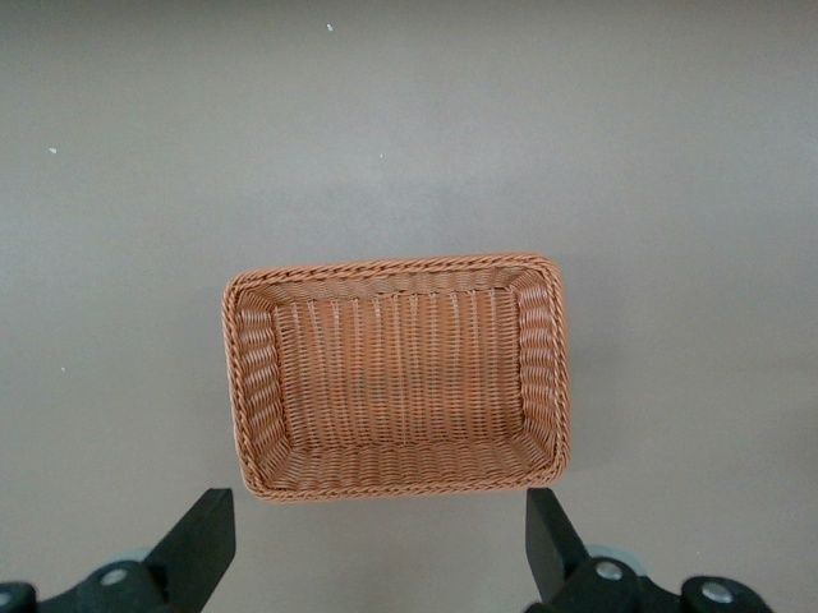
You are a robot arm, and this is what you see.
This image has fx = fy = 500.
To fit around the brown basket, the fingers should spread 23.7 cm.
The length of the brown basket is about 33.6 cm.
The range from the camera to the brown basket is 55.8 cm.
